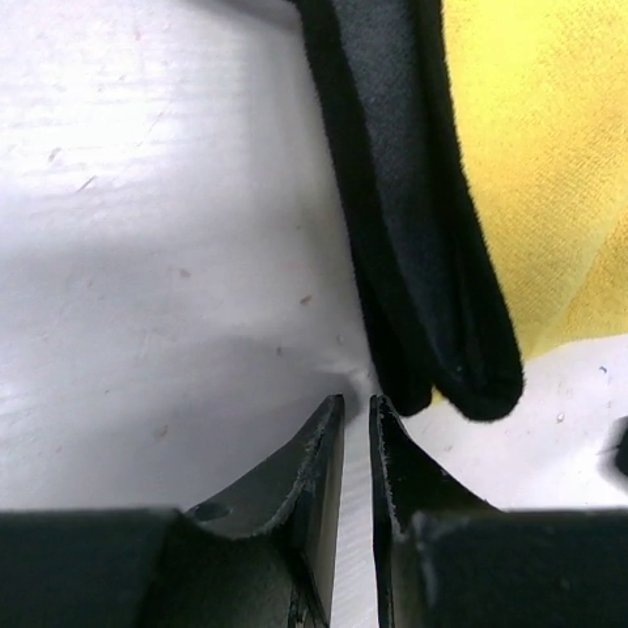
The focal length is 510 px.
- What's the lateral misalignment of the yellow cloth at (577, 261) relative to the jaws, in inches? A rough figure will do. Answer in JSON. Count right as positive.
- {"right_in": 3}
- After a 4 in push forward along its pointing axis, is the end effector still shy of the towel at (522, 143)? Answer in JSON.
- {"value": false}
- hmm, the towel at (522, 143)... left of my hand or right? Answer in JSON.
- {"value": "right"}
